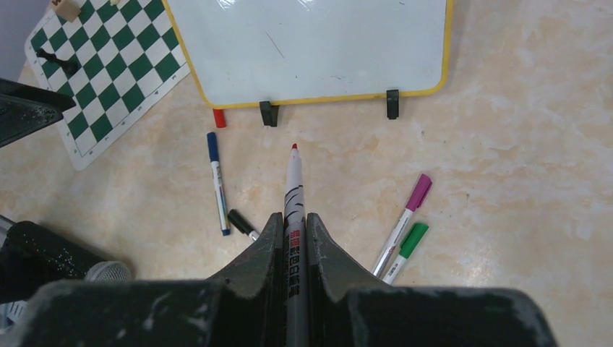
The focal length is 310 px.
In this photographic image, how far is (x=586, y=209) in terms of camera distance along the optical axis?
0.984ft

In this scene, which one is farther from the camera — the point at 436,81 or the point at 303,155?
the point at 303,155

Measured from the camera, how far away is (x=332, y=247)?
99mm

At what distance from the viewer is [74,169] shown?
506 mm

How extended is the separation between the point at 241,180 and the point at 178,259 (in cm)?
13.9

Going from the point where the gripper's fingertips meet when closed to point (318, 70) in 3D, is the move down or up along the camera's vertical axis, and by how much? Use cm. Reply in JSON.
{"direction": "up", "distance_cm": 13.9}

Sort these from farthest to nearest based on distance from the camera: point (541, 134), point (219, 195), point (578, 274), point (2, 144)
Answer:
point (219, 195) → point (541, 134) → point (578, 274) → point (2, 144)

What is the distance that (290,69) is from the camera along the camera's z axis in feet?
1.183

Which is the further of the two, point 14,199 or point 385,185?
point 14,199

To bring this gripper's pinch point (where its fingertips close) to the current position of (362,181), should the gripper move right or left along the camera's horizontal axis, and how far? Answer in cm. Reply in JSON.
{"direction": "right", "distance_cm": 6.9}

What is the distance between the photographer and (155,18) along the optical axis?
50.6 cm

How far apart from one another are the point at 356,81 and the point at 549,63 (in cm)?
20.5

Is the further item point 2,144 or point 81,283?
point 2,144

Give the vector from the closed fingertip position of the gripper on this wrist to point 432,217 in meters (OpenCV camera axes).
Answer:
(0.141, 0.025, 0.190)

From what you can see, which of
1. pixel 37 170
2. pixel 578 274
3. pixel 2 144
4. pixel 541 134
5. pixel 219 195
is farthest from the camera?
pixel 37 170

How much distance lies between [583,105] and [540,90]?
4.1 cm

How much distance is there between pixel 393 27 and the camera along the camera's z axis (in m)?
0.307

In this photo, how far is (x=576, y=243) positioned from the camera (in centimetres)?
29.8

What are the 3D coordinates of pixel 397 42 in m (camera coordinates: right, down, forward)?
(0.092, -0.135, 0.314)

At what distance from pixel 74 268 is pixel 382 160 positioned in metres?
0.443

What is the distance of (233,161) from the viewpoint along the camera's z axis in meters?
0.422

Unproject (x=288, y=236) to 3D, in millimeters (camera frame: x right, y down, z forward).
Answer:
(-6, 21, 108)

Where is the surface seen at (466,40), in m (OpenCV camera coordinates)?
(0.185, -0.157, 0.359)

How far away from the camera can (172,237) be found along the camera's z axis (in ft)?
1.411

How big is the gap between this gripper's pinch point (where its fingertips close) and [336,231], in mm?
225

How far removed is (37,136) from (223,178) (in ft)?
1.277

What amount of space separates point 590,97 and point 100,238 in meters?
0.642
